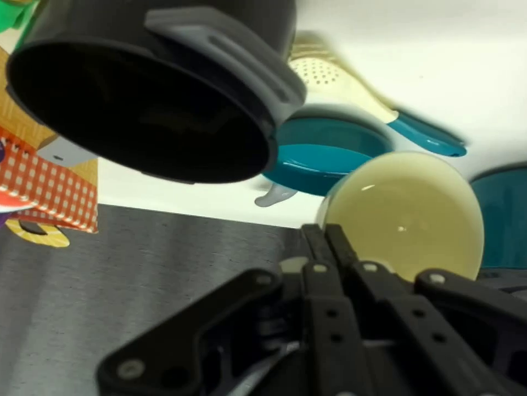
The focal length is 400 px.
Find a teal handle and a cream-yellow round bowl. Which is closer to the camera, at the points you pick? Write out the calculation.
Teal handle: pixel (427, 134), depth ~ 28.1 cm
Cream-yellow round bowl: pixel (408, 214), depth ~ 18.8 cm
Compare the depths: 18.8 < 28.1
Answer: cream-yellow round bowl
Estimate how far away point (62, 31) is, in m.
0.129
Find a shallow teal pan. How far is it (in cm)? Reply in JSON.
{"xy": [325, 158], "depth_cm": 34.9}
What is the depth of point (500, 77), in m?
0.229
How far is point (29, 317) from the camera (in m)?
1.131
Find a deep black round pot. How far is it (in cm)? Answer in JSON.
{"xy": [95, 25], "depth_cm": 12.5}
